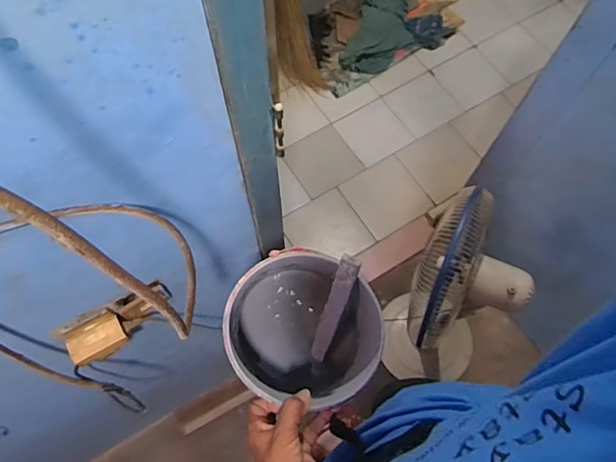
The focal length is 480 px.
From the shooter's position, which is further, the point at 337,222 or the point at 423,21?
the point at 423,21

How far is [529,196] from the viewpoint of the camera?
160.6 centimetres

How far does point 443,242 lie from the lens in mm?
1115

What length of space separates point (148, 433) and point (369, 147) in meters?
1.611

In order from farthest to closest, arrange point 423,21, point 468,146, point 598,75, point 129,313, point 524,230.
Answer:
point 423,21 > point 468,146 > point 524,230 > point 598,75 > point 129,313

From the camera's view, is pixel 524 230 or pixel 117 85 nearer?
pixel 117 85

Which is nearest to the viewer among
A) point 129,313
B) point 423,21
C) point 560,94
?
point 129,313

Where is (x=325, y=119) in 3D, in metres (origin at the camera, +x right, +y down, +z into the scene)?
(0.088, -0.553, 2.378)

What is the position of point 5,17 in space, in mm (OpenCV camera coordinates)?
(-203, -144, 314)

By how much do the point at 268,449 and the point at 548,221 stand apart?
1384mm

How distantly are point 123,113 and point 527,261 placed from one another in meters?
1.603

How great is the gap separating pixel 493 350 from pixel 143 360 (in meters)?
1.554

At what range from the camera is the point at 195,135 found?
0.534 meters

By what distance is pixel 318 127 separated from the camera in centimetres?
242.0

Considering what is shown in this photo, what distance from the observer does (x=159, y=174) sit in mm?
557

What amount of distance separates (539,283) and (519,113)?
0.601 m

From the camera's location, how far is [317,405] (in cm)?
53.2

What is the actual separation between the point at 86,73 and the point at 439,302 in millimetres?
912

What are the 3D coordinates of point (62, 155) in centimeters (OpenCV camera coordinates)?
(-23.6, -7.2, 45.1)

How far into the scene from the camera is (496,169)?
66.35 inches

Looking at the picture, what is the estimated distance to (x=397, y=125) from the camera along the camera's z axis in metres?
2.456

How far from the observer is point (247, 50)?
471mm

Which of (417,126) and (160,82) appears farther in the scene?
(417,126)
